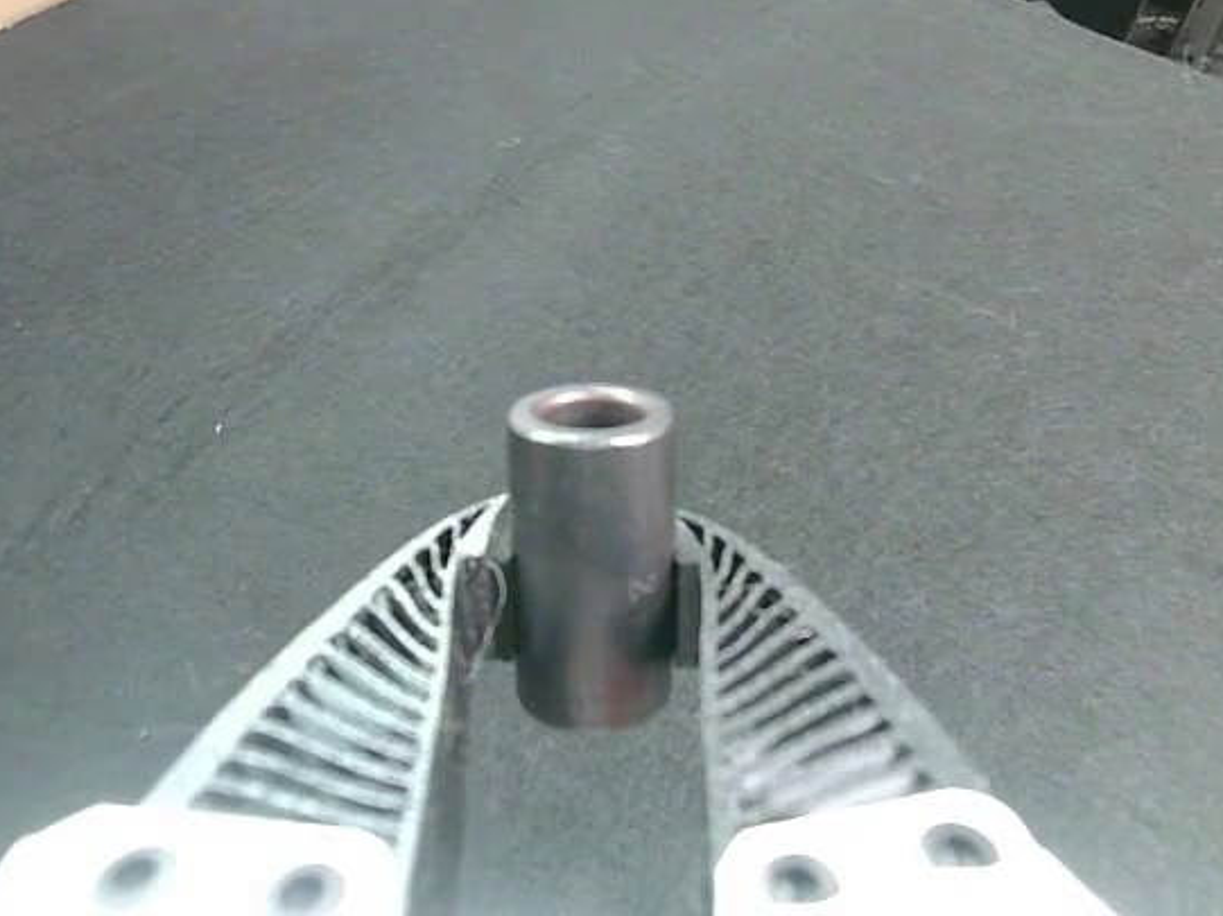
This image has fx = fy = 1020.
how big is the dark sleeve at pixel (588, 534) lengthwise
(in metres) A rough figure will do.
0.04 metres or so.
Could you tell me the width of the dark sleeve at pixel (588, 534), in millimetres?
19 millimetres
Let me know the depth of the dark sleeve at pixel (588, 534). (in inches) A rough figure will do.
5 inches or so.
